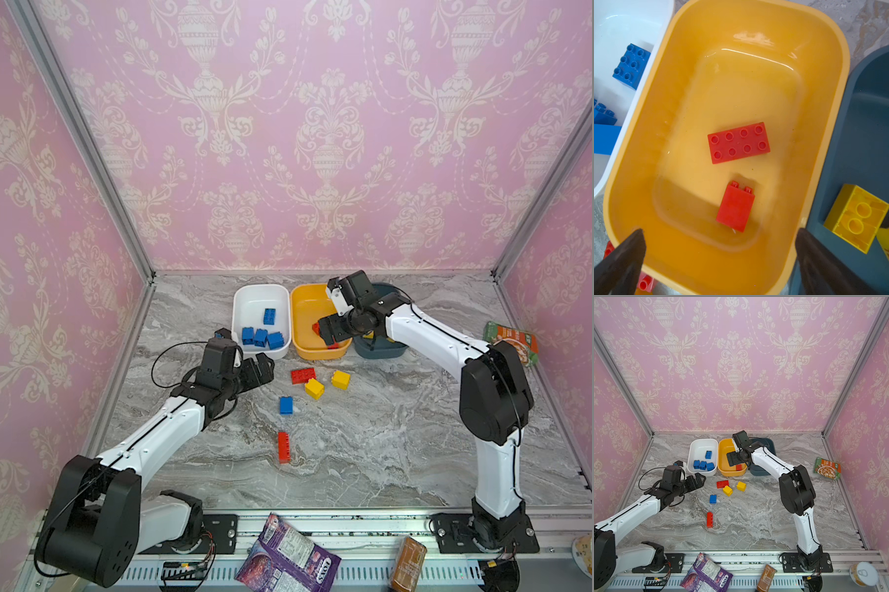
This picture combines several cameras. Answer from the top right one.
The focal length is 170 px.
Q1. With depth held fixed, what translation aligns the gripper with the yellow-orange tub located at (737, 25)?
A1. right: 22 millimeters and up: 114 millimeters

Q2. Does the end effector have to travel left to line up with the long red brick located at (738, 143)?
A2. no

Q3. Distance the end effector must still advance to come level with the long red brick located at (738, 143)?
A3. about 99 millimeters

